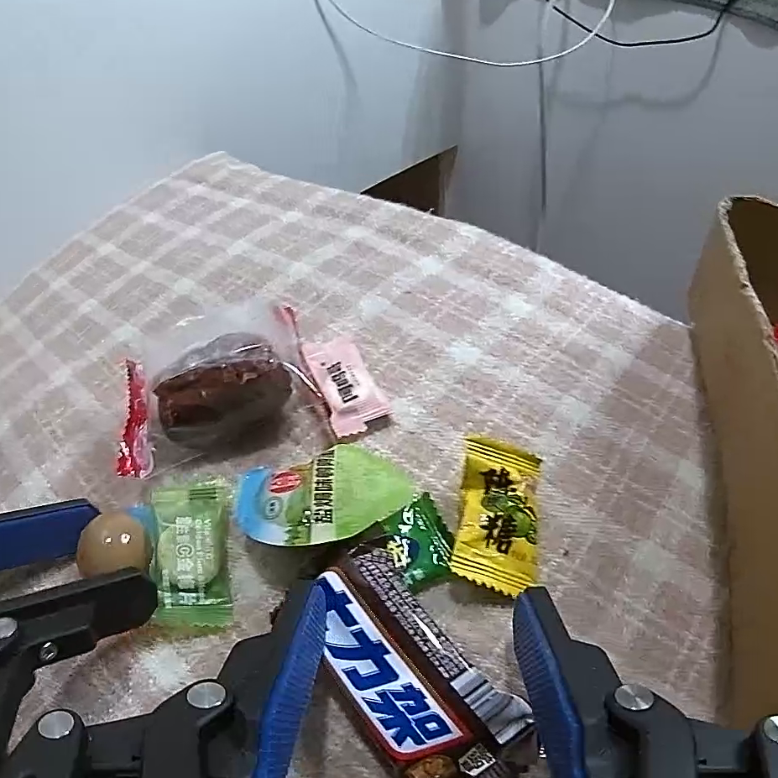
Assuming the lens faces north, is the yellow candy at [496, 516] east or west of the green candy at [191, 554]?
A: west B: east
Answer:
B: east
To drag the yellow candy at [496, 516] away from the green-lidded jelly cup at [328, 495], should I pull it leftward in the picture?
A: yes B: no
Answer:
B: no
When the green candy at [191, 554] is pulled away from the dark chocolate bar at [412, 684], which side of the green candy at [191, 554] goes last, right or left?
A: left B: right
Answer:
B: right
